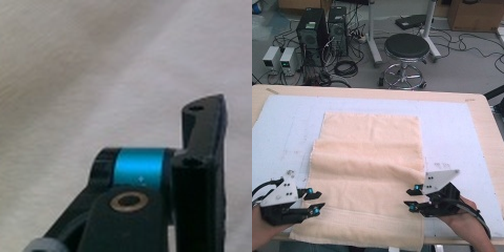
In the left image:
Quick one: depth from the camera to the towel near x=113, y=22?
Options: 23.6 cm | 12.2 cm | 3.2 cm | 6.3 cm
23.6 cm
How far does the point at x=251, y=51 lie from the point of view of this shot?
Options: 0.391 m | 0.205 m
0.205 m
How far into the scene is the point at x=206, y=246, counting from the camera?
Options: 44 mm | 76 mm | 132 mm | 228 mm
76 mm
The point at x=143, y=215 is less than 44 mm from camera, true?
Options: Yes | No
No
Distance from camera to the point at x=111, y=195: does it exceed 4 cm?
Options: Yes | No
Yes
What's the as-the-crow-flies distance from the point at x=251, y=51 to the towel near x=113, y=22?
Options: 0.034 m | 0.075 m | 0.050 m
0.075 m
